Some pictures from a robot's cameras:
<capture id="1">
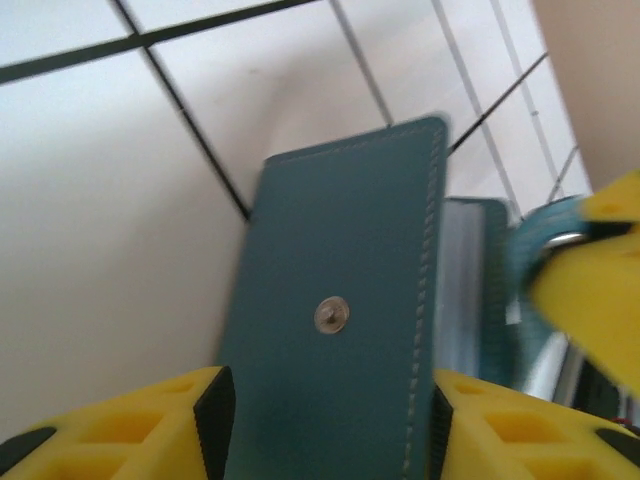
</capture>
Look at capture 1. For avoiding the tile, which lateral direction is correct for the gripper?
Right
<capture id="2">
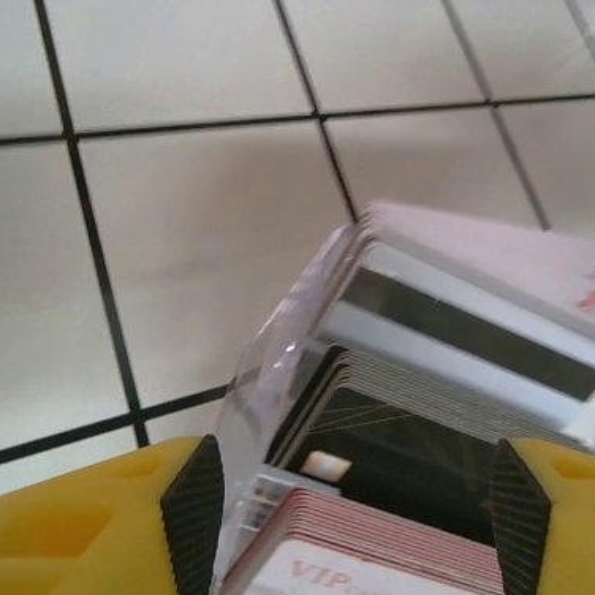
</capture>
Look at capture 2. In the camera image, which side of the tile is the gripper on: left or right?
Right
